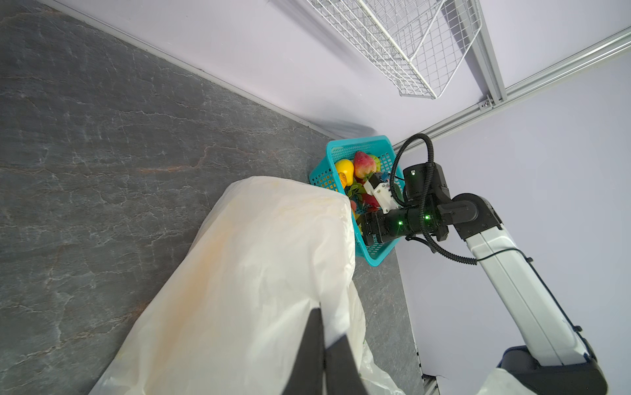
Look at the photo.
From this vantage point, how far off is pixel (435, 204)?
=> Approx. 40.9cm.
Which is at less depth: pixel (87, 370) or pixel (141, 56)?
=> Pixel (87, 370).
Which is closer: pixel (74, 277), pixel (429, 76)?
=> Pixel (74, 277).
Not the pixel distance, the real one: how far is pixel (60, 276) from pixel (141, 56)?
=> Approx. 30.7cm.
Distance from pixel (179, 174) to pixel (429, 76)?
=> Approx. 58.2cm.
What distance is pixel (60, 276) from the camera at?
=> Approx. 23.2cm.
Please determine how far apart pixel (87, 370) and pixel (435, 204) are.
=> Approx. 51.0cm.
